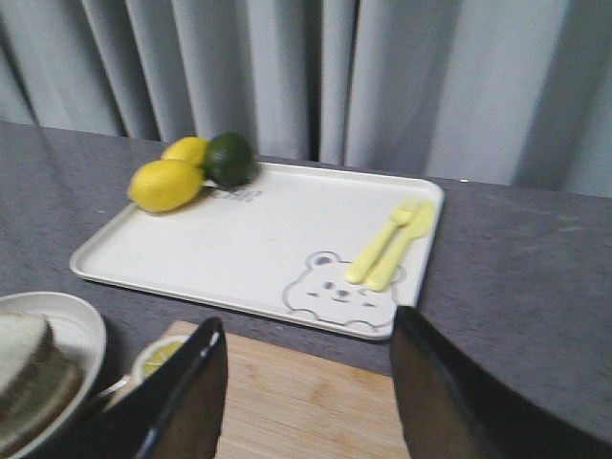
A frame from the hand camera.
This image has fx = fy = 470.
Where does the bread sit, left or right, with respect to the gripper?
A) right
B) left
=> B)
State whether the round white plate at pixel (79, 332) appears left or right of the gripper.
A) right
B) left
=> B)
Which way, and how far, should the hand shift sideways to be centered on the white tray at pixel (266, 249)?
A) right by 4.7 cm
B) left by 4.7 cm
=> B)
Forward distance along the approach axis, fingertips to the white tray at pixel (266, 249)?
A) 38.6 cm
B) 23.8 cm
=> A)
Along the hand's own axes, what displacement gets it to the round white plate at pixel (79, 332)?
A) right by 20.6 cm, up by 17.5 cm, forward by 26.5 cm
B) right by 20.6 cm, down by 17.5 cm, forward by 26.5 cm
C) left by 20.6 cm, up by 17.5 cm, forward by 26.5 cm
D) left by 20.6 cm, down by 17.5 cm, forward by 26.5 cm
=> D)
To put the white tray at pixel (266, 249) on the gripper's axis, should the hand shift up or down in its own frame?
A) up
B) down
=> B)
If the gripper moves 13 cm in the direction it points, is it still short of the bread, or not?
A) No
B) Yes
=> B)
